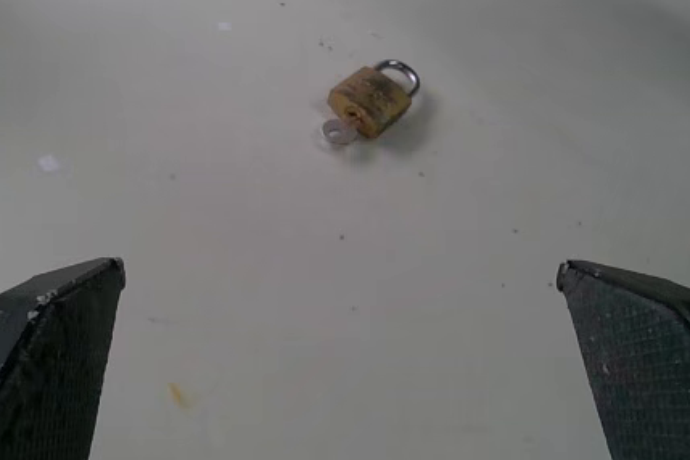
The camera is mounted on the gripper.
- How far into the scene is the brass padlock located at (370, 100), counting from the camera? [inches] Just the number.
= 9.3
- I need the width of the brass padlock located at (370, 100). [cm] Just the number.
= 2.5
